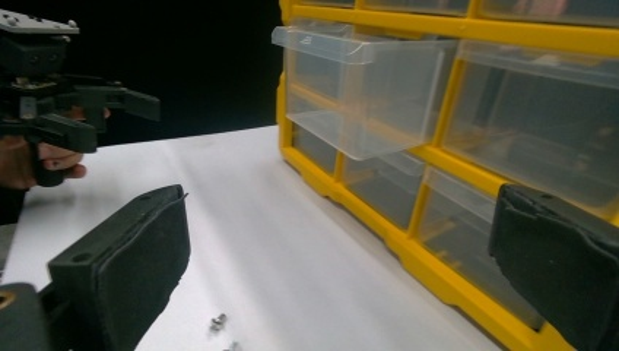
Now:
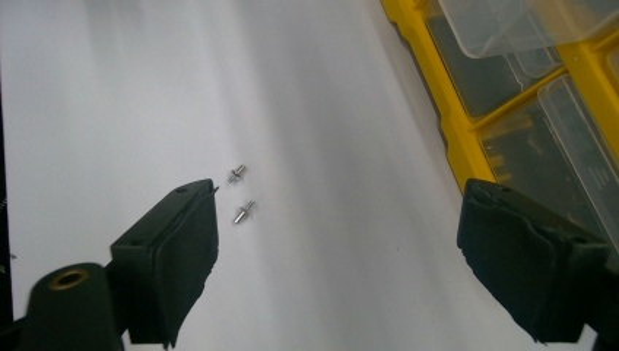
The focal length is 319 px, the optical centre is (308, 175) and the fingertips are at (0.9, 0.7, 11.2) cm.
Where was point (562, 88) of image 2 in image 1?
[437, 175]
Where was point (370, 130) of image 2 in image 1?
[331, 264]
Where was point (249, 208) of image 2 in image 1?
[232, 349]
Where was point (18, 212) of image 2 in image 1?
out of view
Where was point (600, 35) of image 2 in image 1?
[430, 132]
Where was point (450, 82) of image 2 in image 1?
[376, 214]
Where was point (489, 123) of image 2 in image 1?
[416, 226]
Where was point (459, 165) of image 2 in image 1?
[416, 269]
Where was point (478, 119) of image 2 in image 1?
[406, 227]
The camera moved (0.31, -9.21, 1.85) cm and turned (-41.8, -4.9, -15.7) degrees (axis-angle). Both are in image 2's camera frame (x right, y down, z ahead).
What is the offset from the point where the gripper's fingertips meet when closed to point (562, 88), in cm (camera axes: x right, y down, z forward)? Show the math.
Match in image 1: (437, 175)
Lens distortion: small
Without the rotation = (437, 175) rotated by (41.8, 4.9, 15.7) degrees = (546, -52)
Shift in y = -52 − 88 = -140 px
Pixels from centre = -52 − 175 = -227 px
Depth = (focal length × move down − pixels from centre × move ahead) ÷ shift = (319 × (-9.21) − (-227) × 1.85) ÷ (-140) = (-2937.99 − (-419.95)) ÷ (-140) = -2518.04 ÷ (-140) = 18.0 cm
Right of the camera ≈ 14.5 cm
Down from the camera ≈ -5.0 cm
Offset = (right, down, depth) − fingertips = (14.5, -5.0, 18.0) − (0.9, 0.7, 11.2) = (13.6, -5.7, 6.8) cm
Between the fingers? no
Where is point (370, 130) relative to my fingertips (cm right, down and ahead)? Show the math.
Match in image 1: (331, 264)
Lens distortion: small
Without the rotation = (331, 264) rotated by (41.8, 4.9, 15.7) degrees = (370, 29)
Shift in y = 29 − 130 = -101 px
Pixels from centre = 29 − 175 = -146 px
Depth = (focal length × move down − pixels from centre × move ahead) ÷ shift = (319 × (-9.21) − (-146) × 1.85) ÷ (-101) = (-2937.99 − (-270.1)) ÷ (-101) = -2667.89 ÷ (-101) = 26.4 cm
Right of the camera = (x − centre x) × depth ÷ focal length = (370 − 308) × 26.4 ÷ 319 = 5.1 cm
Down from the camera = (y − centre y) × depth ÷ focal length = (130 − 175) × 26.4 ÷ 319 = -3.7 cm
Offset = (right, down, depth) − fingertips = (5.1, -3.7, 26.4) − (0.9, 0.7, 11.2) = (4.2, -4.4, 15.2) cm
Between the fingers? no
